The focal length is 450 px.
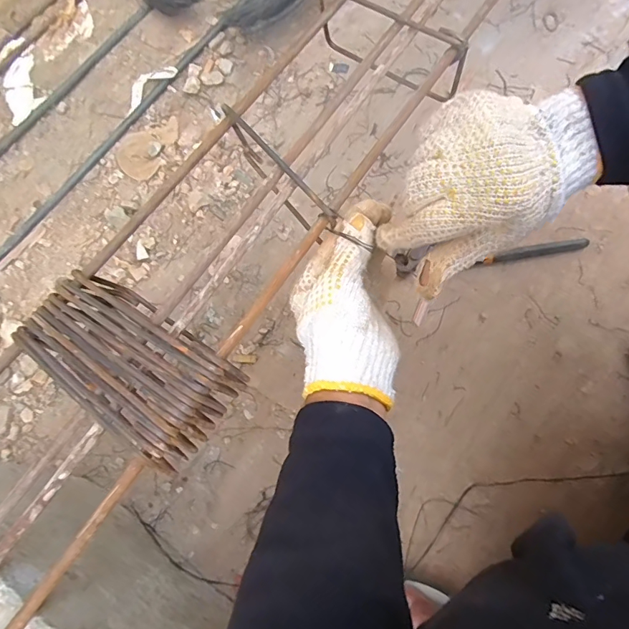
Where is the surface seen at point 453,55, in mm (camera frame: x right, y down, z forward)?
(116, -214, 359)

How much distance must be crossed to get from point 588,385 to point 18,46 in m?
0.90

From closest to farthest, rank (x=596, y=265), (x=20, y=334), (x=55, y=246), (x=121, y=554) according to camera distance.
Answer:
1. (x=20, y=334)
2. (x=121, y=554)
3. (x=596, y=265)
4. (x=55, y=246)

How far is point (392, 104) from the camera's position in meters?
0.59

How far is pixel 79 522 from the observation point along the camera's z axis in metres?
0.41

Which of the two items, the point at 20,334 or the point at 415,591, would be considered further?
the point at 415,591

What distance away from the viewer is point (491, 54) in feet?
1.94

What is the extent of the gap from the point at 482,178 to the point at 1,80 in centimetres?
73.9

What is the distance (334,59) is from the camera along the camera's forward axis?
2.079ft

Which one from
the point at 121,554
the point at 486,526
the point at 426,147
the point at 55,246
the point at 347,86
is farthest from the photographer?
the point at 55,246

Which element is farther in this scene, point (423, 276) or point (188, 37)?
point (188, 37)

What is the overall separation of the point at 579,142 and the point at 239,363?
387 millimetres

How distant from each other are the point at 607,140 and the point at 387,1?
53.9cm

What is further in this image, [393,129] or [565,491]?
[565,491]

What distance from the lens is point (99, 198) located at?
23.93 inches

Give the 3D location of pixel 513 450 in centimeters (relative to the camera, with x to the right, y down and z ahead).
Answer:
(21.3, 14.5, 46.5)

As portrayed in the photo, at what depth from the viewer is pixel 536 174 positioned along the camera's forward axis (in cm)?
24.1

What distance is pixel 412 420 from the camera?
480 mm

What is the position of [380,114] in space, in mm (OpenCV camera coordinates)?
(91, -271, 595)

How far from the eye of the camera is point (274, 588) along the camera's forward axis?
213mm

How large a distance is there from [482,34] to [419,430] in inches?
21.50

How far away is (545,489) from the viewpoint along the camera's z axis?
1.478ft

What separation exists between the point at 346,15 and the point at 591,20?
34.2 centimetres
